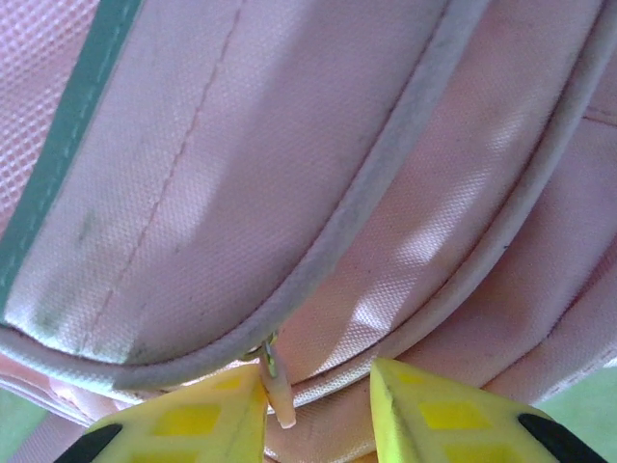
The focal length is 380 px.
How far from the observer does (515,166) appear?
0.306 feet

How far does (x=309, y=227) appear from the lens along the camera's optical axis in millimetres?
73

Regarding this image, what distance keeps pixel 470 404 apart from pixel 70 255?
0.261 ft

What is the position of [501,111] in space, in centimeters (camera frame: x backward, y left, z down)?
(-8.9, -4.6, -2.9)

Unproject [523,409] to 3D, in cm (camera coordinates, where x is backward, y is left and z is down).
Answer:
(-6.5, -3.7, 3.1)

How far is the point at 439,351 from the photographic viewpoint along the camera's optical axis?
113 millimetres

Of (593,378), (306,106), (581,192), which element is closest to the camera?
(306,106)

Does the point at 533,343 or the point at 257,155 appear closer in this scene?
the point at 257,155

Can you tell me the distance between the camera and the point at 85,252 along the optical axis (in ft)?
0.232

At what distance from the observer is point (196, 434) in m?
0.062

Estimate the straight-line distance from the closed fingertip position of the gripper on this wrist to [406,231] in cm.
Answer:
4.3

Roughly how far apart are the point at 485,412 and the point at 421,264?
0.133 feet

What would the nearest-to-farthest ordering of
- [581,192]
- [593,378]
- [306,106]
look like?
[306,106], [581,192], [593,378]

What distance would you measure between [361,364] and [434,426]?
45mm

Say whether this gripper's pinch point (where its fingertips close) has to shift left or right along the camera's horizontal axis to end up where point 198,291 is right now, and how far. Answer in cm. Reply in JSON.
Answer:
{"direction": "left", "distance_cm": 2.4}

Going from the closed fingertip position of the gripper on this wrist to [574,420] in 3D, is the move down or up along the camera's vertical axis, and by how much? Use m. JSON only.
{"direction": "down", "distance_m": 0.037}

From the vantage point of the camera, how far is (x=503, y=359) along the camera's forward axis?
10.8 cm

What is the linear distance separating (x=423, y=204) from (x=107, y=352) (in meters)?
0.076

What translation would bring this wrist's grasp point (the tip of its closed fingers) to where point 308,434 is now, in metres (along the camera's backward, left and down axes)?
(-0.021, 0.003, 0.026)

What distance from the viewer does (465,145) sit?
91 millimetres

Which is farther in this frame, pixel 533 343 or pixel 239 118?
pixel 533 343

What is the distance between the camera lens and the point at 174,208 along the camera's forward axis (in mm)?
71

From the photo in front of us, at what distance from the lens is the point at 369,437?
0.114 metres

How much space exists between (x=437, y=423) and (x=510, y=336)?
5.8 cm

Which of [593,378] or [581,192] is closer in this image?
[581,192]

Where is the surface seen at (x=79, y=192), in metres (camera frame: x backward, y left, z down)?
(-0.070, 0.044, -0.007)

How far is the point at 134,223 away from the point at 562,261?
108 millimetres
